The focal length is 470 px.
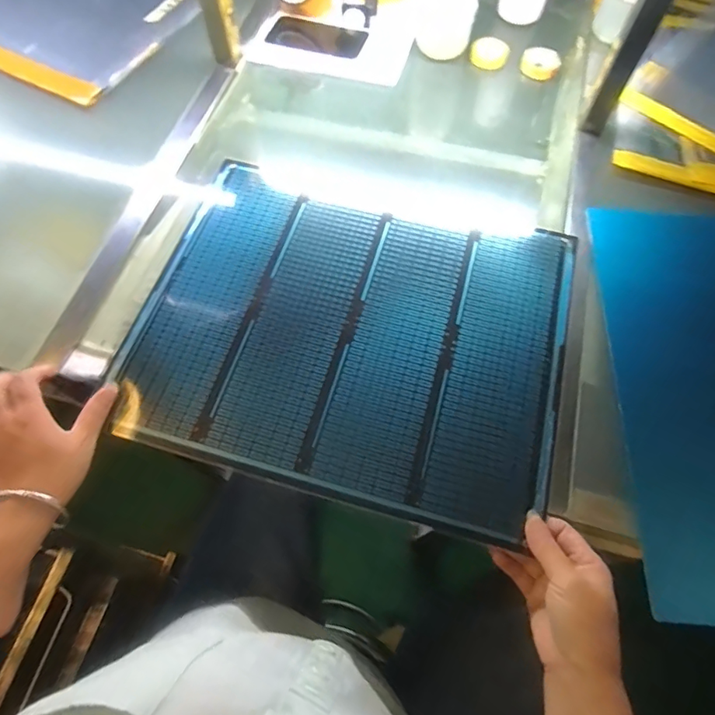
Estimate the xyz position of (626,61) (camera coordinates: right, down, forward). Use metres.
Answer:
(0.302, -0.331, 0.532)

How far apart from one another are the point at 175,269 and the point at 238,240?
0.077 meters

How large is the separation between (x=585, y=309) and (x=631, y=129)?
0.291 metres

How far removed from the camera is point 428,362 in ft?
1.574

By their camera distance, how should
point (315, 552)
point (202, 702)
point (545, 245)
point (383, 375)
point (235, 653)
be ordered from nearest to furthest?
1. point (202, 702)
2. point (235, 653)
3. point (383, 375)
4. point (545, 245)
5. point (315, 552)

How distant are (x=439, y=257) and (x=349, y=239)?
105mm

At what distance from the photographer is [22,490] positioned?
1.259ft

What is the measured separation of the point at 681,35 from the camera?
69.2cm

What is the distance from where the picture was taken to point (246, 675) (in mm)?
262

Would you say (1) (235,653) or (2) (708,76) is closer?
(1) (235,653)

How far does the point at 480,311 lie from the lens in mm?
504

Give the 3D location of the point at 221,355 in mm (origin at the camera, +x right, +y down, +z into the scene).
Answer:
(-138, -2, 485)

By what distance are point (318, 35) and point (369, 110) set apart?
179 millimetres

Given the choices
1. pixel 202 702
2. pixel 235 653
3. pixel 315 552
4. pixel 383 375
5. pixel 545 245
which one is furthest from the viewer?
pixel 315 552

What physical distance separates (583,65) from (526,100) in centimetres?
10.8

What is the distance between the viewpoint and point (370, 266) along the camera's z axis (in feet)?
1.735

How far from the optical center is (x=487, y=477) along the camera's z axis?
1.410ft

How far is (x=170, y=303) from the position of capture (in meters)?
0.510

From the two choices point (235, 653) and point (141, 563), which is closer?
point (235, 653)

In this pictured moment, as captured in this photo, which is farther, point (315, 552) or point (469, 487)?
point (315, 552)

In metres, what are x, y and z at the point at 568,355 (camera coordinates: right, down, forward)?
(0.214, -0.002, 0.482)

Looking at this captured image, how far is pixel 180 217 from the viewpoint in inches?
22.27

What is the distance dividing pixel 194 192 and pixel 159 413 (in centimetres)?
28.1
